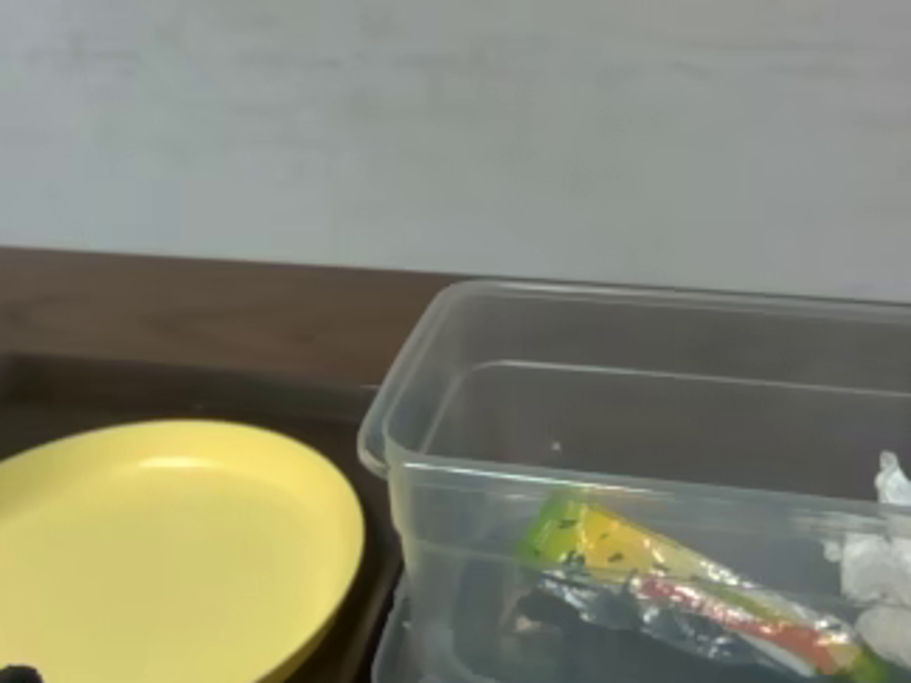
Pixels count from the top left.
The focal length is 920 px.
1. Placing a thin print of this photo face down on a lightbox and looking down through the paper, which side would the wrapper @ (622, 571) appear on: right or left?
Left
2. If a hook dragged the wrapper @ (622, 571) horizontally until it lined up with the picture's centre, would it move left or right?
Left
3. To reach the yellow plate @ (136, 560) from the image centre, should the gripper move away from or towards the image's left edge?
Towards
4. Sweeping sideways from the photo's centre, which direction gets you to the edge without ever passing the yellow plate @ (136, 560), left or right?
Right
